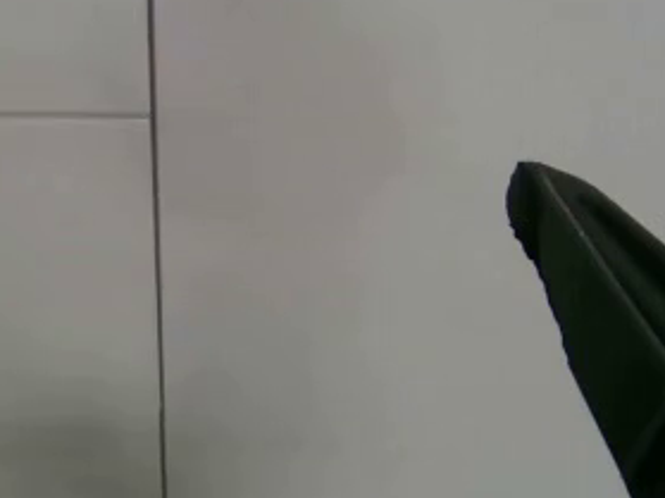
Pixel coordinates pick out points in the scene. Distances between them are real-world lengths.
distance pixel (630,20) and pixel (313,375)
=> 271 mm
I want the one farther from the camera, pixel (70,382) or pixel (206,260).
=> pixel (70,382)
Need depth of pixel (468,339) from the camera.
=> 491 mm
which one is more distant pixel (313,375) or pixel (501,256)
=> pixel (313,375)
What's nearer the camera in this picture, pixel (630,20) or pixel (339,263)?
=> pixel (630,20)
How far is pixel (501,256) to pixel (468,339)?
=> 76 mm
